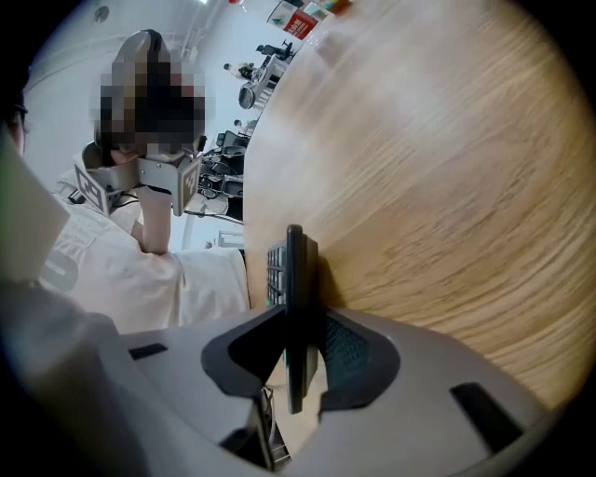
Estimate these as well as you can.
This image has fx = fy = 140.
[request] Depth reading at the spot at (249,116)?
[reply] 3.38 m
